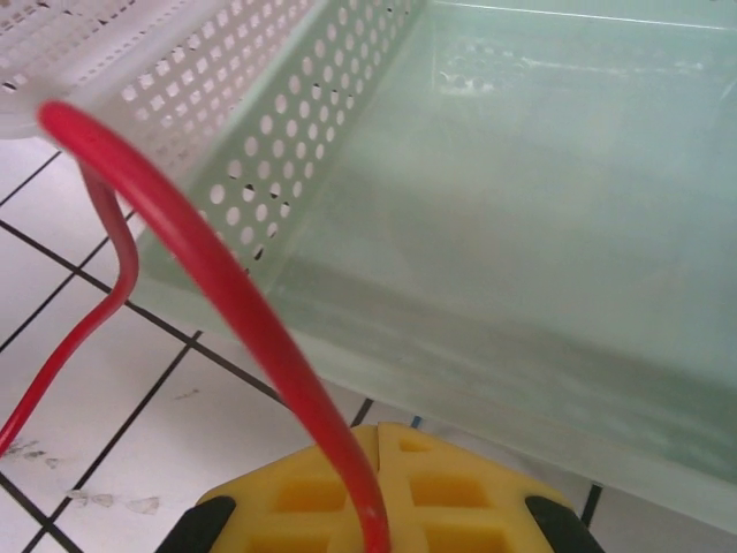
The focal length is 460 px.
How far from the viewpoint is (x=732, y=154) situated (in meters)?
0.249

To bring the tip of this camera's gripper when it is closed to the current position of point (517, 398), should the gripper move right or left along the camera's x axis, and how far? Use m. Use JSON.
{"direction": "right", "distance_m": 0.065}

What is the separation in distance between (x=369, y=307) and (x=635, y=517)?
0.143 meters

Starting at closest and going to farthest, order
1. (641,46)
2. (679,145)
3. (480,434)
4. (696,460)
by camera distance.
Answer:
(480,434)
(696,460)
(679,145)
(641,46)

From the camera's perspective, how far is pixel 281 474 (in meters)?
0.071

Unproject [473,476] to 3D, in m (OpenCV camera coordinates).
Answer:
(0.016, 0.030, 0.069)

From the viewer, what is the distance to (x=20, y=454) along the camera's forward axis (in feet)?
0.732

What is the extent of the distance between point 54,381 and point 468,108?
0.291m

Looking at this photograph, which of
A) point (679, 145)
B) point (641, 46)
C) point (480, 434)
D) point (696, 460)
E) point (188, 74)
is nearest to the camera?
point (480, 434)

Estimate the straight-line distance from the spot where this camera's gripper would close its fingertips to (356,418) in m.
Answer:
0.121

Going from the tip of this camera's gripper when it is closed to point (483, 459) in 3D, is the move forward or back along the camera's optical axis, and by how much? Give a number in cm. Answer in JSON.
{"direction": "back", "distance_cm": 1.9}

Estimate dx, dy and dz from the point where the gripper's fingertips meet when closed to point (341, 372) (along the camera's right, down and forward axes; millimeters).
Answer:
(-10, -7, 43)

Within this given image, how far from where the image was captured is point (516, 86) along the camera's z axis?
30.0cm

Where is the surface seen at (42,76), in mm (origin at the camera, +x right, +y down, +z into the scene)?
(-264, -165, 364)

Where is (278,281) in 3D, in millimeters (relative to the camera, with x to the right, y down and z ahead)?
(-49, 0, 249)

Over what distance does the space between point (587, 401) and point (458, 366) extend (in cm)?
5.7

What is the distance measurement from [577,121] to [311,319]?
0.662ft

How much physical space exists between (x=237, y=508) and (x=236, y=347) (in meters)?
0.182

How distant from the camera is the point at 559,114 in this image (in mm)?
283

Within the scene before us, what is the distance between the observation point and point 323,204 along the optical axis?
271mm

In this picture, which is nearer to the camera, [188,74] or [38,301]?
[188,74]

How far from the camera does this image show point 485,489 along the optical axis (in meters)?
0.065

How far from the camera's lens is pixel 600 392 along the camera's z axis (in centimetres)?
19.8

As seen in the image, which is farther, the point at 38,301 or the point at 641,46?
the point at 641,46

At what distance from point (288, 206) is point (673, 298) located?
7.82 inches

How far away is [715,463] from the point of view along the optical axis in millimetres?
178

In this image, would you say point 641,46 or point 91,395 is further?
point 641,46
